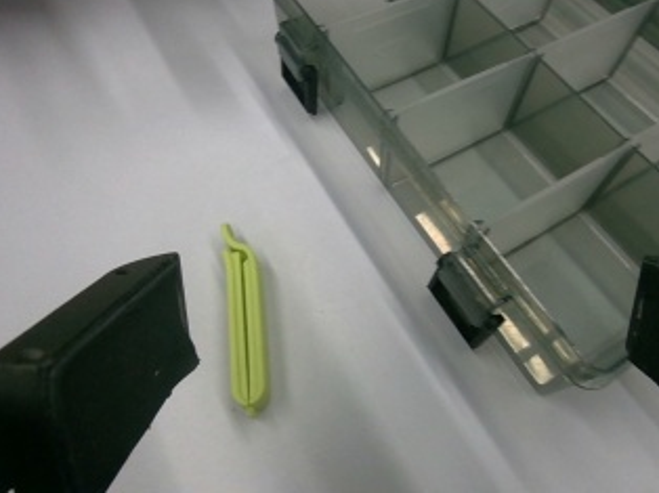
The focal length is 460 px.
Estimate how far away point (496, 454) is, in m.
0.14
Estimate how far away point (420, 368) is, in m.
0.15
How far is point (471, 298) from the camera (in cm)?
13.6
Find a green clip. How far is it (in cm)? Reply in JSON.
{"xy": [246, 324], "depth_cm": 15.0}
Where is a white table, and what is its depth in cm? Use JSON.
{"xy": [51, 147], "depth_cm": 19.4}
